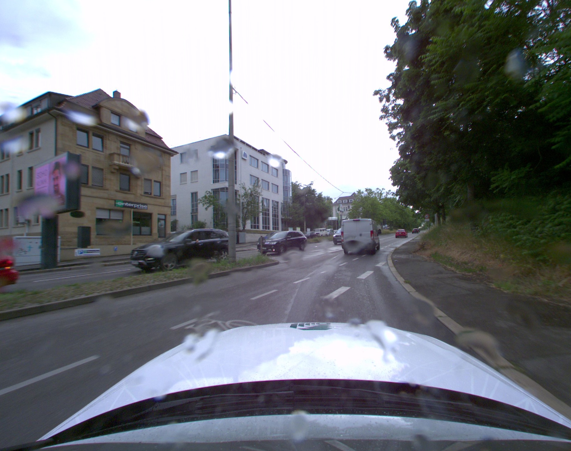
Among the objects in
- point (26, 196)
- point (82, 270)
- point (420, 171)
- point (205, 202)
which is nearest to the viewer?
point (420, 171)

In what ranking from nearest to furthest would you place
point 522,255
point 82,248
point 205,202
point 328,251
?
point 522,255, point 328,251, point 82,248, point 205,202

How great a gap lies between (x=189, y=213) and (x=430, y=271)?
128 feet

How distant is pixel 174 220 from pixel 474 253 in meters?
42.1

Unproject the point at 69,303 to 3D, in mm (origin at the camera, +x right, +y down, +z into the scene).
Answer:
(-4549, 1649, 5665)

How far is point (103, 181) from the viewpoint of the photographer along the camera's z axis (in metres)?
24.5

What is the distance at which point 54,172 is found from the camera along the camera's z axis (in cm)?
1446

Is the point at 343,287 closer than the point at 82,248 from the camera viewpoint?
Yes

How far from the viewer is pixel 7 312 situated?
16.4ft

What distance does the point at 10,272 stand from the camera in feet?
23.5

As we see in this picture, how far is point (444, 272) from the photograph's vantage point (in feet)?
24.8

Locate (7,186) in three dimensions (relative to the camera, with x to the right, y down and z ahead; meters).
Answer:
(-26.42, -3.64, 26.23)

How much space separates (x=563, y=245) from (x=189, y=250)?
12274mm

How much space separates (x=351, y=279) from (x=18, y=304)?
763 centimetres

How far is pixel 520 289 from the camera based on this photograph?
485 cm

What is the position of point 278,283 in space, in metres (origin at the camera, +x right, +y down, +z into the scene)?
(-0.19, 1.72, 7.53)

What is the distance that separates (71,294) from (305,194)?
60.9 metres

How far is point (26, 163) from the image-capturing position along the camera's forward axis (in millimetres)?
24230

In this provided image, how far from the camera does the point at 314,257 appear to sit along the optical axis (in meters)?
14.1

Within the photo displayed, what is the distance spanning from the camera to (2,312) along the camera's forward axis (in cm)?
496

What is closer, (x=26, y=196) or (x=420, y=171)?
(x=420, y=171)

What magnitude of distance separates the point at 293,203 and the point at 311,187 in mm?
14108

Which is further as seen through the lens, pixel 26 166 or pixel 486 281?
pixel 26 166
